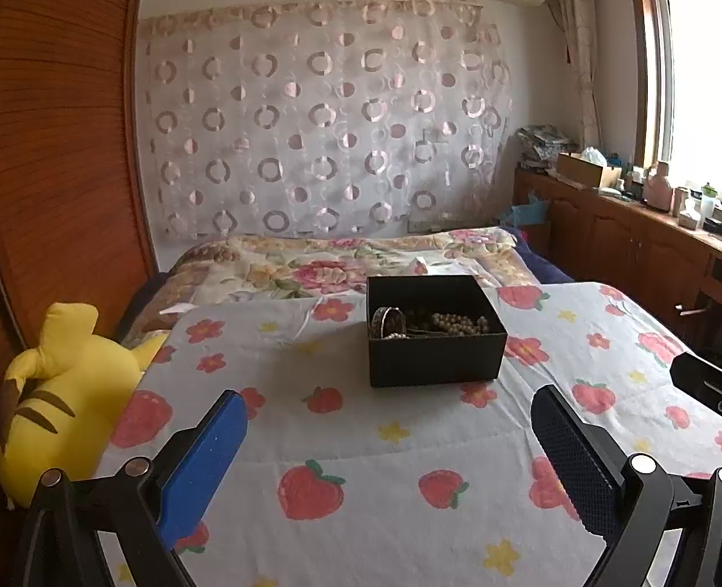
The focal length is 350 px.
<question>Is the point at (560,519) more than 12 centimetres from where the picture was taken?</question>
<answer>Yes</answer>
<question>The point at (589,138) — depth (centimeters)? Tell me briefly.</question>
<answer>It's about 169.4 centimetres away.</answer>
<question>Could you check if the point at (518,26) is closer to the camera than 70 centimetres?</question>
<answer>No</answer>
<question>How long would a straight line from the point at (560,519) to the point at (149,238) be (centimeters)? Tell me briefly.</question>
<answer>My estimate is 142.8 centimetres.</answer>
